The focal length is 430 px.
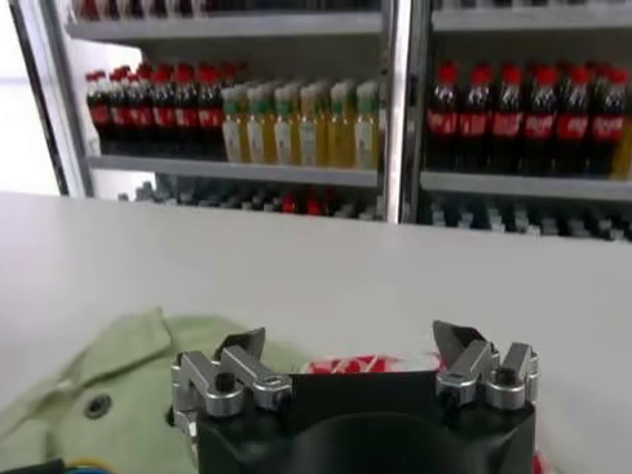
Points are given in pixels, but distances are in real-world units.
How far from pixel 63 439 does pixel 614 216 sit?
129.7 cm

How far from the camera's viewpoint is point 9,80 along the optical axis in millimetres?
2170

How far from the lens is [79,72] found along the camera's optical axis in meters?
2.036

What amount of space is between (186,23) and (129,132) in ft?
1.189

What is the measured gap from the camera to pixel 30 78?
1.188m

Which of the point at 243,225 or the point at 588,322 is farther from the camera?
the point at 243,225

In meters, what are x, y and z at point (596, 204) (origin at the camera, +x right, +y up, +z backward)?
(0.778, 0.090, -1.138)

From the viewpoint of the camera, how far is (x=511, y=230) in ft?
3.648

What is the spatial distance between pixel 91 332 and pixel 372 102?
86.1 centimetres

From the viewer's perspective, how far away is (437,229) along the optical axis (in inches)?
20.95

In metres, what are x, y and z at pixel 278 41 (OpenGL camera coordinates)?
(-0.114, 0.607, -1.347)

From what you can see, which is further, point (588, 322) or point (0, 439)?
point (588, 322)

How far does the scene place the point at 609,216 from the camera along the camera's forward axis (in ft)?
3.650

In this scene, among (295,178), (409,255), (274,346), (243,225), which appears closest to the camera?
(274,346)

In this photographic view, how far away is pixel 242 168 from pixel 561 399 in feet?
3.313

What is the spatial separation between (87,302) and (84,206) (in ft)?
1.013

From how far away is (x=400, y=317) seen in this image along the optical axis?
14.39 inches

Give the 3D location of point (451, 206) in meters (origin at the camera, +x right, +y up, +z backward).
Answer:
(0.409, 0.093, -1.266)

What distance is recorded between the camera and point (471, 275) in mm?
424

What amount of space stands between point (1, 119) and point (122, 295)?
7.963 ft

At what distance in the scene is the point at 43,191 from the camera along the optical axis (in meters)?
2.384

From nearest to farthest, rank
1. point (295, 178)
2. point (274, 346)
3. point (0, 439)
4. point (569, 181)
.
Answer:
1. point (0, 439)
2. point (274, 346)
3. point (569, 181)
4. point (295, 178)

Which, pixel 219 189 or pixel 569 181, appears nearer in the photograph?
pixel 569 181
